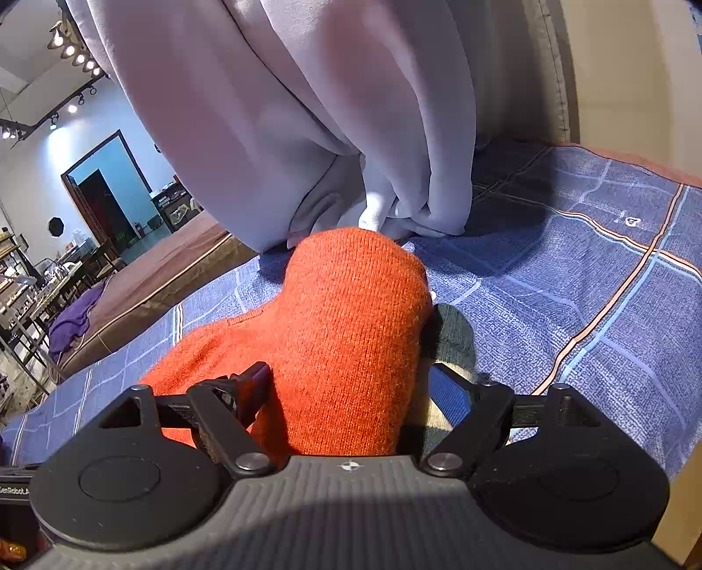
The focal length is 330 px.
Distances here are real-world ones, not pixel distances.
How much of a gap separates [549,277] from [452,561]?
13.75 inches

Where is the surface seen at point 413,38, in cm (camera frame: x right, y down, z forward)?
(4.4, -19.2, 19.4)

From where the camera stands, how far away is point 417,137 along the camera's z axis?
298mm

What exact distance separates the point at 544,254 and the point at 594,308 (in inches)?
4.25

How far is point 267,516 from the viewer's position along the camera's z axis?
42mm

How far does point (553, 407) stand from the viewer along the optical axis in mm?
71

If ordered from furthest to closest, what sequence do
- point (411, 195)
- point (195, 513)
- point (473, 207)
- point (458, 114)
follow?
point (473, 207) > point (411, 195) > point (458, 114) > point (195, 513)

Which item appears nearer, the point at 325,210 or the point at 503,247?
the point at 503,247

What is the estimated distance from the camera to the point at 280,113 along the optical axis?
1.128 ft

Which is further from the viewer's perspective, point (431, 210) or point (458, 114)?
point (431, 210)

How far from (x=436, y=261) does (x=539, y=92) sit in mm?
537

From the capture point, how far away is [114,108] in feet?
11.043

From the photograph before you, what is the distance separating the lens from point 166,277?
0.986 meters

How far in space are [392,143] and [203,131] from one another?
21.6cm

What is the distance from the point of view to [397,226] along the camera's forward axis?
1.543 feet

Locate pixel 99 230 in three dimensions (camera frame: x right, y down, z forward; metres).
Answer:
(-3.999, -0.912, 3.907)

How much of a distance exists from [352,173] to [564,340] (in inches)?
14.23

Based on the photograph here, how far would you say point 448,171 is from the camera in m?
0.314

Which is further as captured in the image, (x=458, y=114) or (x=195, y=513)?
(x=458, y=114)

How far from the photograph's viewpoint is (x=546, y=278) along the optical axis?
0.316 meters

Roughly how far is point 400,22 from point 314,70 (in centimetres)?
8.7

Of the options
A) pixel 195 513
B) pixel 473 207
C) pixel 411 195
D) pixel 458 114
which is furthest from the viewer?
pixel 473 207

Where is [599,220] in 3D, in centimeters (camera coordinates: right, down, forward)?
(32.8, -9.2, 34.3)
